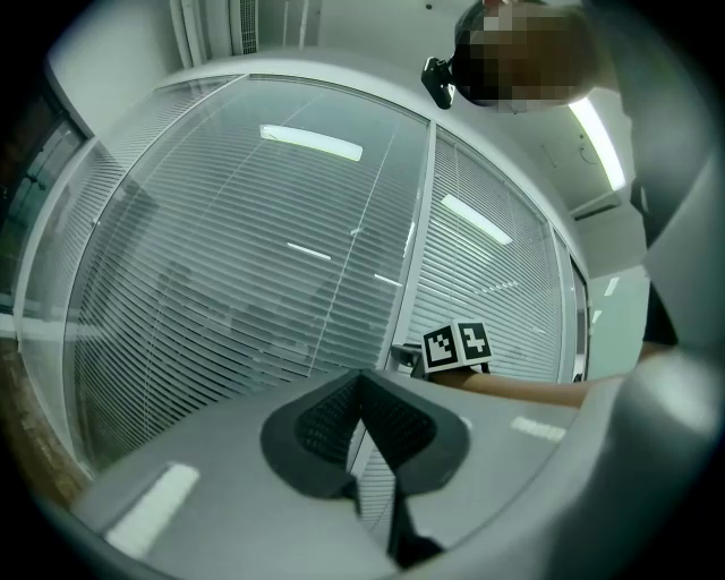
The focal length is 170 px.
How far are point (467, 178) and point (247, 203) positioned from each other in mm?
883

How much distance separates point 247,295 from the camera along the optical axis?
13.36 inches

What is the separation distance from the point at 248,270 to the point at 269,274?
0.051 metres

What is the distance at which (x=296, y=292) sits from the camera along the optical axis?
37.0 cm

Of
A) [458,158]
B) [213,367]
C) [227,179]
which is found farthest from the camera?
[458,158]

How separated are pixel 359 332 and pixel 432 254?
0.312 m

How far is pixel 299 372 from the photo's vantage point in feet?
1.120

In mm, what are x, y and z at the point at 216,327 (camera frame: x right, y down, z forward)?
(-324, 88, 307)

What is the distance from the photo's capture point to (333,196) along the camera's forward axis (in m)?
0.440

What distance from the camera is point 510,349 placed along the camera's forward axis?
1.667ft

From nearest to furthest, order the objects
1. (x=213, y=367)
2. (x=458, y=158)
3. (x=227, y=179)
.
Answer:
1. (x=213, y=367)
2. (x=227, y=179)
3. (x=458, y=158)

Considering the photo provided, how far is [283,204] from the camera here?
398 mm

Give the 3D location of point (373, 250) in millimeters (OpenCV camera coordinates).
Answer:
(26, -98, 439)

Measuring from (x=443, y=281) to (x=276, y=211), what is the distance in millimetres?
500

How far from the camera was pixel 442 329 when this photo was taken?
0.748ft

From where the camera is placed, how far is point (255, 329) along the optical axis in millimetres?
332

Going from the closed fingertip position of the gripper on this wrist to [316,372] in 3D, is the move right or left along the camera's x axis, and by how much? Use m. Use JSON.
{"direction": "left", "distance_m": 0.111}

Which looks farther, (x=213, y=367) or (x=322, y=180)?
(x=322, y=180)

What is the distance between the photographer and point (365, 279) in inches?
16.47

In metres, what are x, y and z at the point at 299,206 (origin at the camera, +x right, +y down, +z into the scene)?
(-0.166, -0.215, 0.408)

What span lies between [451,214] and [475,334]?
0.503 metres

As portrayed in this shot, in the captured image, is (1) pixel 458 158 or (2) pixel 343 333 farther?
(1) pixel 458 158

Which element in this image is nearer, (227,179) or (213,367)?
(213,367)

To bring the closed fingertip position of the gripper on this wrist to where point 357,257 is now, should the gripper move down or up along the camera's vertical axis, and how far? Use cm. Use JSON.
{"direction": "up", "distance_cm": 13.1}

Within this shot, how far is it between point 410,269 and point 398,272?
0.034 meters

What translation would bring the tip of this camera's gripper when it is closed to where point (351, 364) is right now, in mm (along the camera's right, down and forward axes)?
(-34, 120, 262)

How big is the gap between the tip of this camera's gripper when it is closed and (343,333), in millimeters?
281
